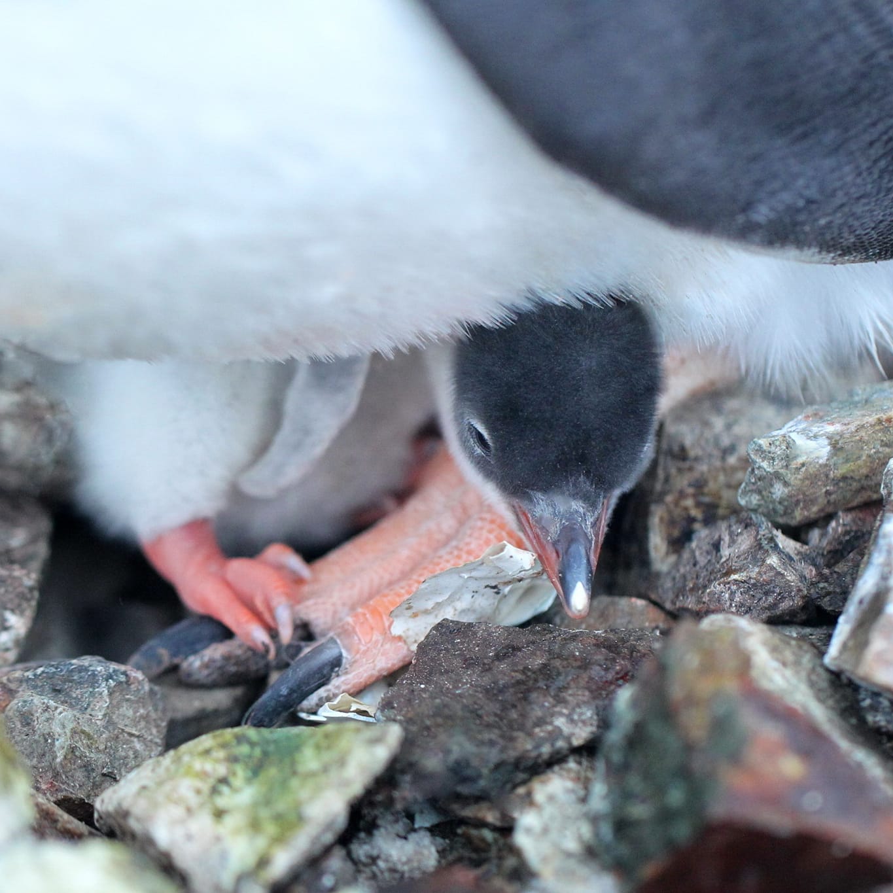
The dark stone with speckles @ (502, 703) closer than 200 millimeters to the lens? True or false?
False.
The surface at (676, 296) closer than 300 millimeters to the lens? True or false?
False.
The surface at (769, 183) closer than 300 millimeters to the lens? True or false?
False.
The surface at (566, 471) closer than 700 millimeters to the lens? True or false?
True.
